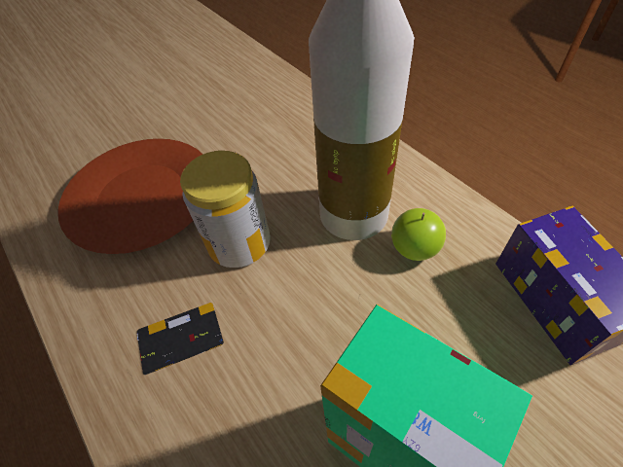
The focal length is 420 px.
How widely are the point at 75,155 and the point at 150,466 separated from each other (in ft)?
1.546

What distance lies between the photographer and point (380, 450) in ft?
0.864

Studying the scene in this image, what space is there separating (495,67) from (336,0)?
66.92 inches

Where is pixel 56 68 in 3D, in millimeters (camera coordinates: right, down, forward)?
(-480, -311, 783)

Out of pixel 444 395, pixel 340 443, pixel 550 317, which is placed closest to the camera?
pixel 444 395

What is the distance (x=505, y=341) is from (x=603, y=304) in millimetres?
97

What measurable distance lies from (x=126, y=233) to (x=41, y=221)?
0.133m

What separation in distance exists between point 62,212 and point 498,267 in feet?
1.802

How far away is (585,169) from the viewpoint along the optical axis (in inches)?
54.24

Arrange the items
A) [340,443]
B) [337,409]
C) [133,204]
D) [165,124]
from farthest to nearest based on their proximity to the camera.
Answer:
1. [165,124]
2. [133,204]
3. [340,443]
4. [337,409]

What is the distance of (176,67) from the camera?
76.1cm

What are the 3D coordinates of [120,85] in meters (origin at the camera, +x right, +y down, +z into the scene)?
(-0.340, -0.264, 0.738)

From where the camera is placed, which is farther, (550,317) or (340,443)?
(550,317)

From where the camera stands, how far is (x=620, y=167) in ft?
4.507

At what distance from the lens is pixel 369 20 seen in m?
0.309

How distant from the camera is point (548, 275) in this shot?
0.397m

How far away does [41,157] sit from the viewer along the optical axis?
2.086 feet

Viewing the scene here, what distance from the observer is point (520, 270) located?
43.7 centimetres

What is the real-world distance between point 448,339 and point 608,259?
166 millimetres

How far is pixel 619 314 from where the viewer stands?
0.355 m

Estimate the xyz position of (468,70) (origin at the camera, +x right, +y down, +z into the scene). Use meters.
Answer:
(0.660, -0.684, 1.742)

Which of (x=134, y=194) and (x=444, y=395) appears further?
(x=134, y=194)
